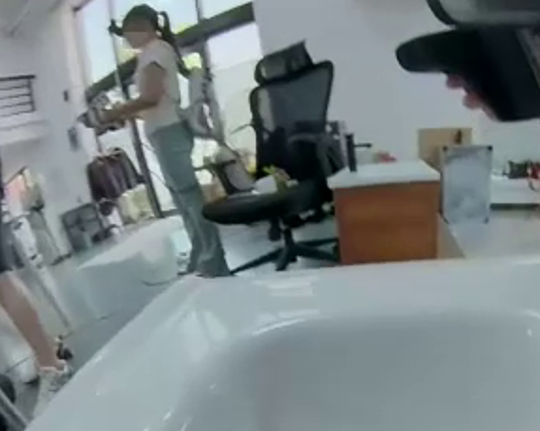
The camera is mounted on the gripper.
**Question:** what depth is point <307, 241> at
Report lengths in feet.
**Answer:** 5 feet.

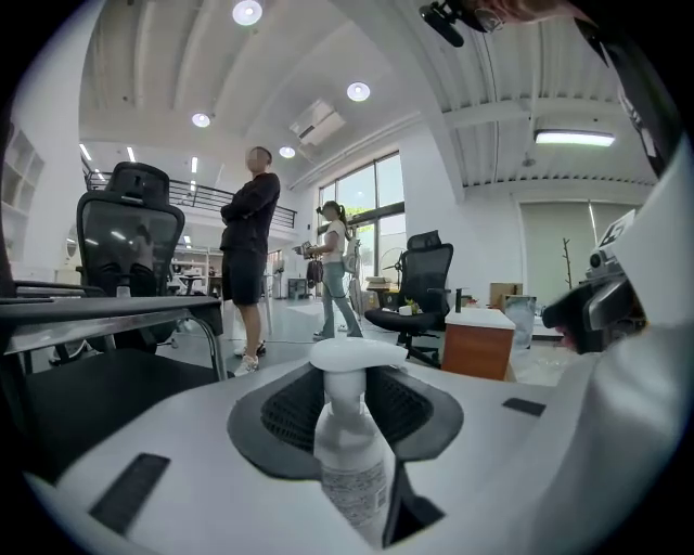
**Question:** what depth is point <210, 178> at
Report lengths in feet.
**Answer:** 13 feet.

